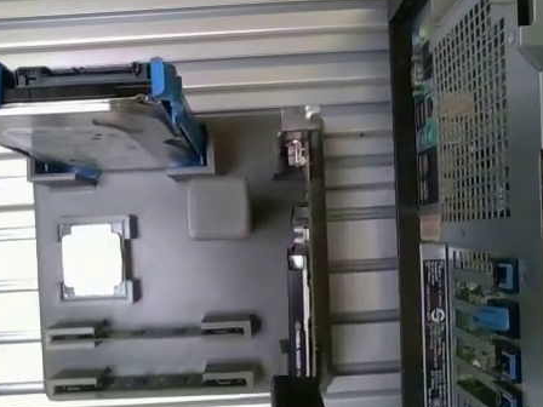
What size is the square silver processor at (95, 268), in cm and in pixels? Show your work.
True size: about 5.3 cm
Edge pixels: (94, 223), (97, 297)
Size in pixels = sqrt((97 - 94)^2 + (297 - 223)^2) = 74 px
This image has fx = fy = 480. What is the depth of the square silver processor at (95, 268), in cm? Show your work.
Distance from the camera = focal length * true size / size in pixels = 480 * 5.3 / 74 = 34.4 cm
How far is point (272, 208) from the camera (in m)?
0.352
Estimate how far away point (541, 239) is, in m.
0.194
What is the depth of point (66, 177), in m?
0.316
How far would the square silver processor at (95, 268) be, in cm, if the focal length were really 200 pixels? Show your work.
Distance from the camera = focal length * true size / size in pixels = 200 * 5.3 / 74 = 14.3 cm
